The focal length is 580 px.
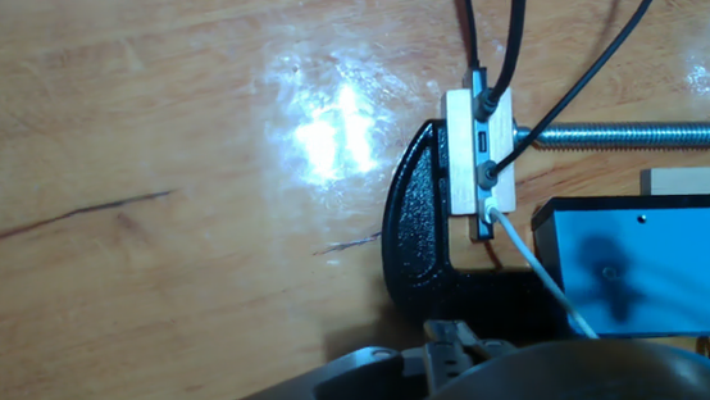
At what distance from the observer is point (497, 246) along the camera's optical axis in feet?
1.23

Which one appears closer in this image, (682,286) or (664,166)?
(682,286)

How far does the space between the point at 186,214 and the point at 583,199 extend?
0.24 m

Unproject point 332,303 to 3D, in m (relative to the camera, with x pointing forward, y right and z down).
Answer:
(0.377, -0.015, 0.067)

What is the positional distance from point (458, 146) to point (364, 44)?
92mm

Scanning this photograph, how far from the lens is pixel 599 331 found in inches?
12.49

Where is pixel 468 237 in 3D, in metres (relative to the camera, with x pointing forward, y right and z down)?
(0.374, 0.073, 0.024)

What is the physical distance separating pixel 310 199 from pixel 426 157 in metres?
0.08

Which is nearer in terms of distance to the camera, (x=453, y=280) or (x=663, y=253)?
(x=663, y=253)

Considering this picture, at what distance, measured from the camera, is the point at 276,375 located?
37.7 cm

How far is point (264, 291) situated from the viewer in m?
0.38

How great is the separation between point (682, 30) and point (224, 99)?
29.7 centimetres

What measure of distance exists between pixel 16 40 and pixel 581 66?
14.47 inches

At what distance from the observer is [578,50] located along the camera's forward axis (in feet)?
1.23

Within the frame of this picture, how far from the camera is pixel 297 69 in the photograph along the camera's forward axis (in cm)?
37.7

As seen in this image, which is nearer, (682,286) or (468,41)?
(682,286)

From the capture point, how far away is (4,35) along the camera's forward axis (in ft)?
1.25

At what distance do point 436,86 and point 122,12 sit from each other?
21.0cm

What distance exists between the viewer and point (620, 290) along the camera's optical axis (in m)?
0.32

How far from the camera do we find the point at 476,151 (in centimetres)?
34.7

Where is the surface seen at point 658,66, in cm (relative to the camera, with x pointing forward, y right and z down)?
(37.5, 19.3, -8.5)
